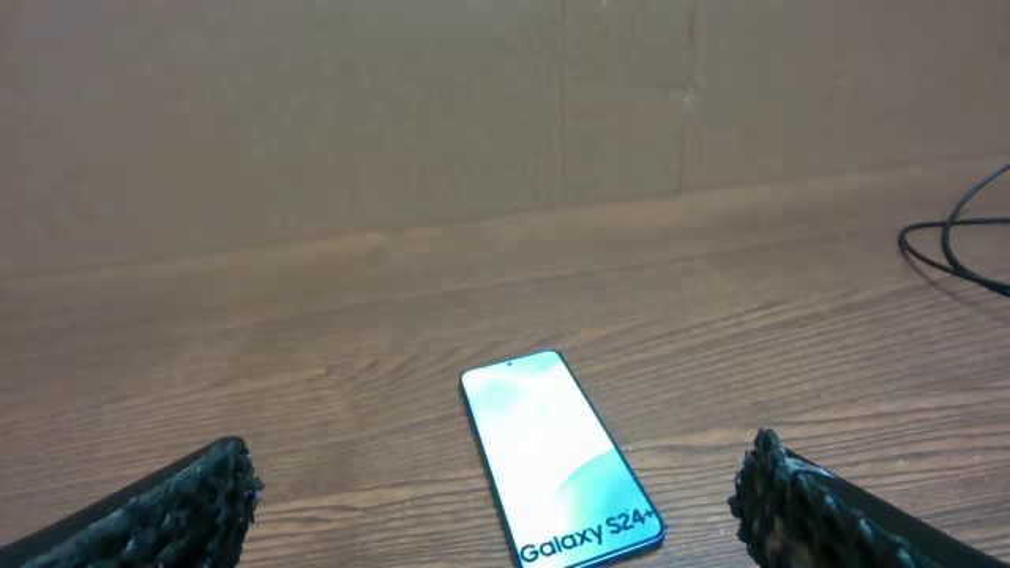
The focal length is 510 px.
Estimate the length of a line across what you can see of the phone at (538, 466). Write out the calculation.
True size ≈ 7.3 cm
Endpoints: (492, 482), (613, 442)
Size in the image = √((613 - 492)² + (482 - 442)²) = 127 px
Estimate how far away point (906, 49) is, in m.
0.590
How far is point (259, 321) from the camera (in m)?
0.456
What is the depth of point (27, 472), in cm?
32.5
